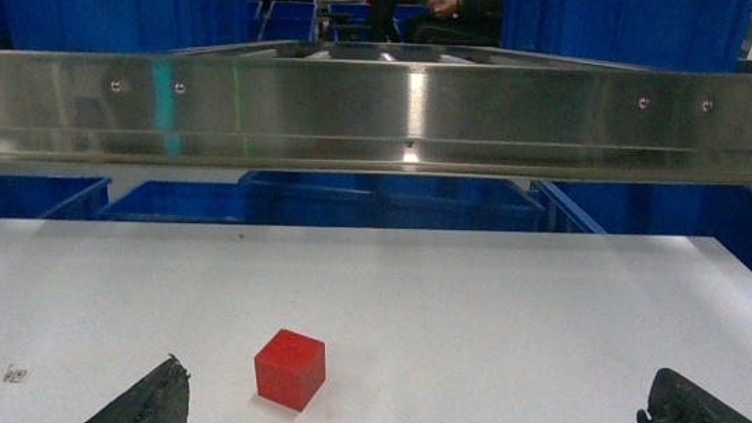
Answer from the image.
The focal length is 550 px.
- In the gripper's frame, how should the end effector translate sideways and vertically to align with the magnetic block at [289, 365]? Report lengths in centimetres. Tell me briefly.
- Go 6.2 cm left and 16.8 cm down.
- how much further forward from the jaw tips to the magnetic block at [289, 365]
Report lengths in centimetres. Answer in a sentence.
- Along where the gripper points, the separation between its tips and the magnetic block at [289, 365] is 19.6 cm.
